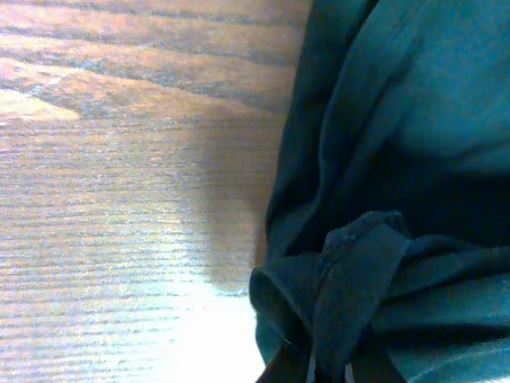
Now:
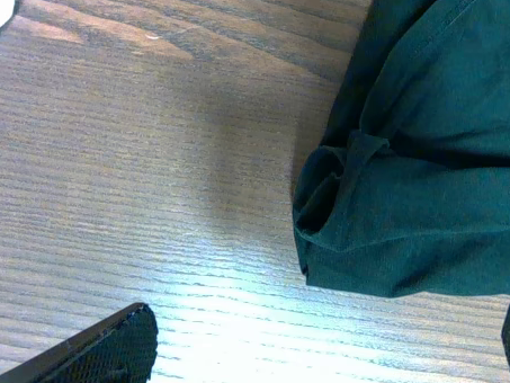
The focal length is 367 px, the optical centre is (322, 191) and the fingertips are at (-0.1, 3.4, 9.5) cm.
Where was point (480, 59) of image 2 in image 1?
[482, 38]
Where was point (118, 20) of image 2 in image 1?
out of view
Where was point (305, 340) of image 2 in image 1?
out of view
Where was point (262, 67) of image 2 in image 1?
[178, 110]
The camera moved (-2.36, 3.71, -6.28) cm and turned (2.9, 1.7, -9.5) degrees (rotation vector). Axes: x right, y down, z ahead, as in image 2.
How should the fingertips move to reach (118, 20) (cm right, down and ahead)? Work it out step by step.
Same point in image 1: out of view, so can't triangulate
Depth: about 20.5 cm
Right of the camera = (x - centre x) * depth / focal length = (118 - 322) * 20.5 / 367 = -11.4 cm
Down from the camera = (y - centre y) * depth / focal length = (20 - 191) * 20.5 / 367 = -9.6 cm
Offset = (right, down, depth) - fingertips = (-11.4, -9.6, 20.5) - (-0.1, 3.4, 9.5) = (-11.3, -13.0, 11.0) cm
Would the fingertips close on that exact spot? no
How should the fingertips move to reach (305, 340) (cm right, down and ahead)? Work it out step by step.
Same point in image 1: out of view, so can't triangulate
Depth: about 21.1 cm
Right of the camera = (x - centre x) * depth / focal length = (305 - 322) * 21.1 / 367 = -1.0 cm
Down from the camera = (y - centre y) * depth / focal length = (340 - 191) * 21.1 / 367 = 8.6 cm
Offset = (right, down, depth) - fingertips = (-1.0, 8.6, 21.1) - (-0.1, 3.4, 9.5) = (-0.9, 5.2, 11.6) cm
Would the fingertips close on that exact spot? no
